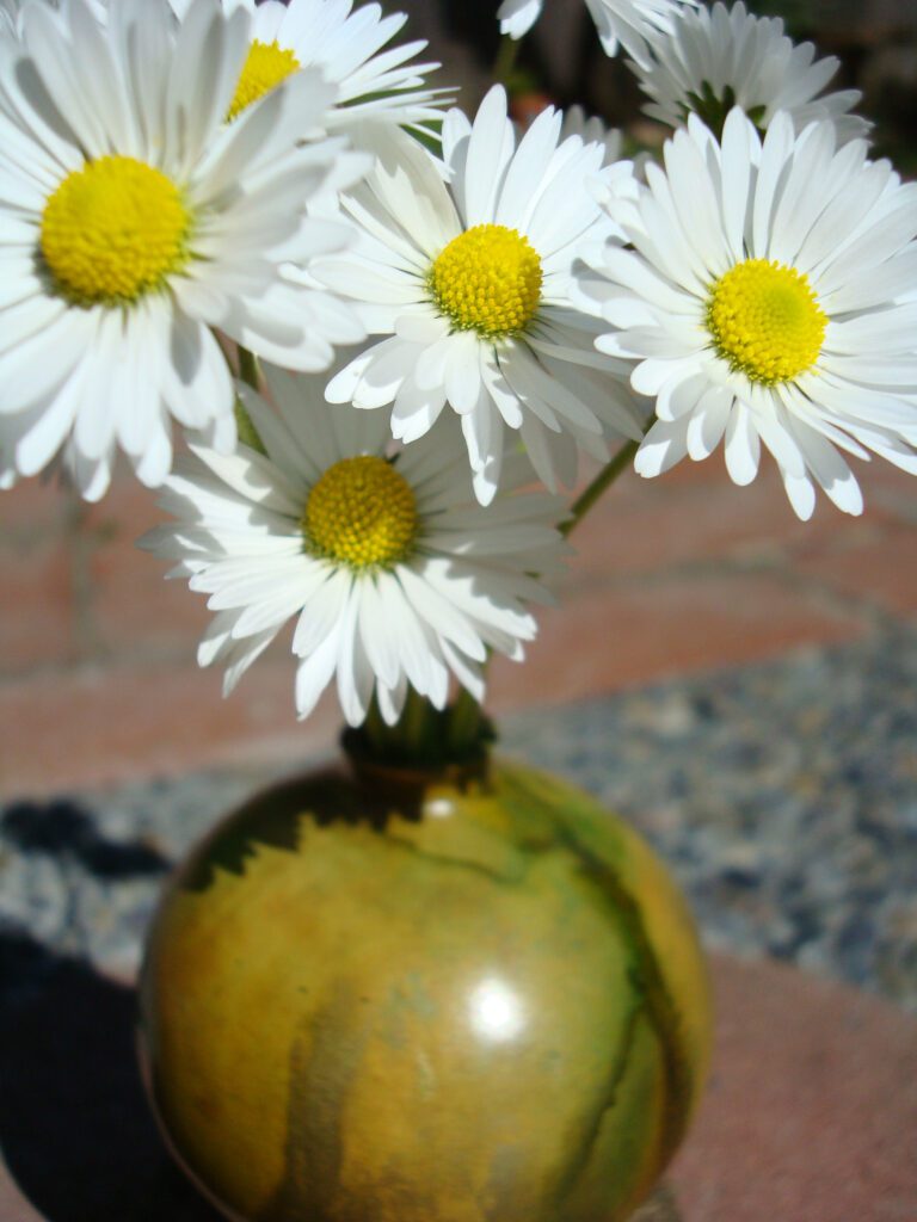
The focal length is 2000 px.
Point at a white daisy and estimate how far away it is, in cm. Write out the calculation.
Location: (354, 554)
Edges: (166, 495), (545, 598)
Size in pixels = √((545 − 166)² + (598 − 495)²) = 393 px
True size ≈ 2.5 cm
Depth = focal length × true size ÷ size in pixels = 2000 × 2.5 ÷ 393 = 12.7 cm
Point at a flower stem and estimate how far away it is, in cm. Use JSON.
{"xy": [599, 486], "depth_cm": 13.4}
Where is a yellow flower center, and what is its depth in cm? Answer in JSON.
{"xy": [114, 232], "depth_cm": 11.2}
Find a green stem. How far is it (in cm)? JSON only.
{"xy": [240, 407], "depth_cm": 12.9}
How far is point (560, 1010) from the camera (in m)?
0.14
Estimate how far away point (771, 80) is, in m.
0.13
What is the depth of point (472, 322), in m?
0.12
